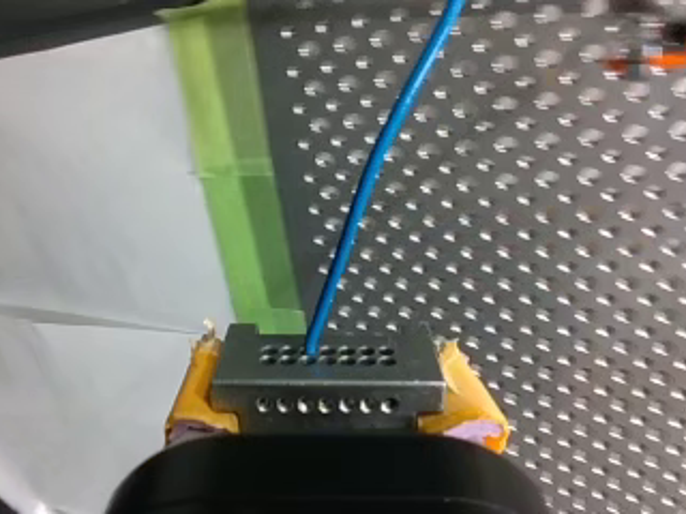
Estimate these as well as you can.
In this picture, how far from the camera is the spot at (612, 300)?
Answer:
about 36.0 cm
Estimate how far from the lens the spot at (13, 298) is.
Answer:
about 51.5 cm
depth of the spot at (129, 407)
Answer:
about 52.5 cm
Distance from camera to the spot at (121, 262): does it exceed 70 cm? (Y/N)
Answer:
N
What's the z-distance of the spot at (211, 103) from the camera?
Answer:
about 37.9 cm
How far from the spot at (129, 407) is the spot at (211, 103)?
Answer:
about 27.8 cm
